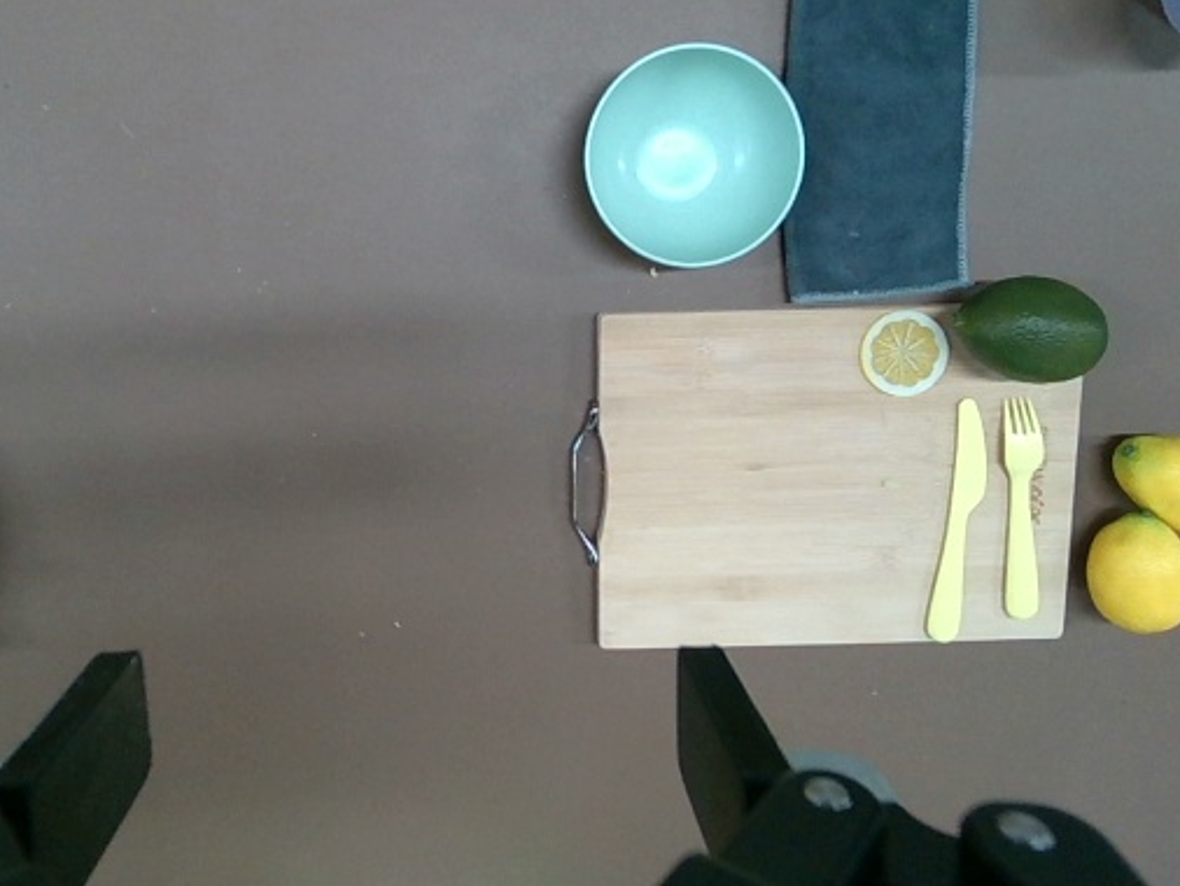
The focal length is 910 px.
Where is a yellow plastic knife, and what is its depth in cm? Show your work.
Location: (968, 483)
Opposite edges: (943, 642), (978, 407)
Span in the image = √((978 − 943)² + (642 − 407)²) = 238 px
Physical span ≈ 16.8 cm
Depth = focal length × physical span / span in the image = 910 × 16.8 / 238 = 64.2 cm
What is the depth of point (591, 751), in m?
0.653
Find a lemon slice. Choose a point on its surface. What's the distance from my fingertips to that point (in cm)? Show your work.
Where the fingertips would meet: pixel (414, 663), depth ≈ 16.4 cm
Lemon slice: pixel (905, 348), depth ≈ 59.9 cm
Forward = object depth − fingertip depth = 59.9 − 16.4 = 43.5 cm
Right of the fingertips ≈ 29.9 cm
Down from the fingertips ≈ -5.0 cm
Straight-line distance = √(forward² + right² + down²) = √(43.5² + 29.9² + (-5.0)²) = 53.0 cm
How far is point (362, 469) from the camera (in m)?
0.623
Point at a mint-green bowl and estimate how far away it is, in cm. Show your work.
Location: (693, 157)
Opposite edges: (694, 45), (694, 266)
Span in the image = 266 − 45 = 221 px
Physical span ≈ 13.4 cm
Depth = focal length × physical span / span in the image = 910 × 13.4 / 221 = 55.2 cm
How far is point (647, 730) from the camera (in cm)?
65.1
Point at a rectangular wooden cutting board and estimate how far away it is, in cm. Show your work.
Location: (777, 493)
Opposite edges: (607, 477), (1073, 477)
Span in the image = 1073 − 607 = 466 px
Physical span ≈ 32.3 cm
Depth = focal length × physical span / span in the image = 910 × 32.3 / 466 = 63.1 cm
